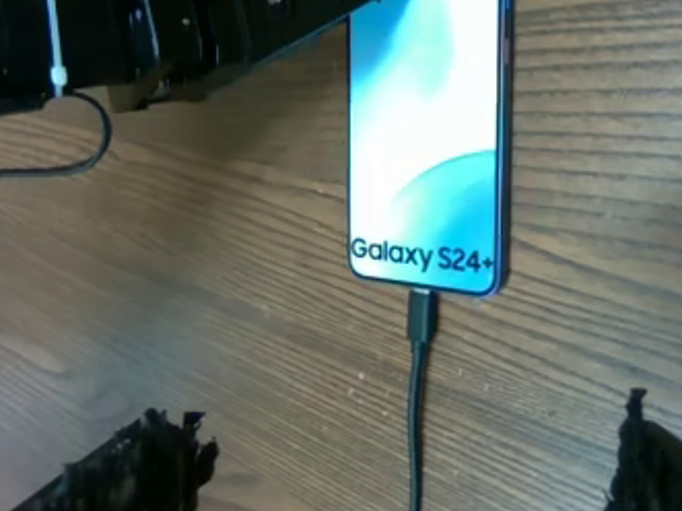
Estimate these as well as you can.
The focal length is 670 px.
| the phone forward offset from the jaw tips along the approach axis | 19.8 cm. |
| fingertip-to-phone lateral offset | Right: 0.5 cm. |
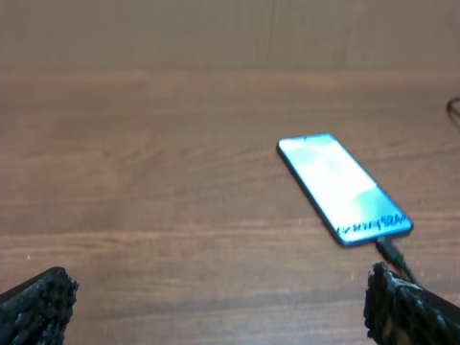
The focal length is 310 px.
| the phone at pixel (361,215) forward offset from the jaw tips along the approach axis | 17.1 cm. |
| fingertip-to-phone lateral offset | Right: 12.9 cm. |
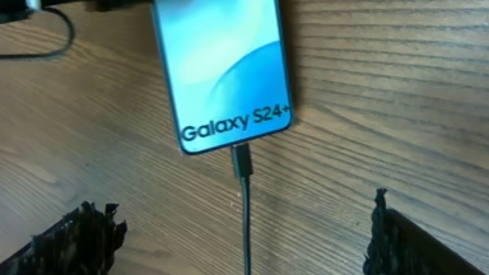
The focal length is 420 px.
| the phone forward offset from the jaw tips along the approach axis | 15.9 cm. |
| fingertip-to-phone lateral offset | Left: 1.8 cm. |
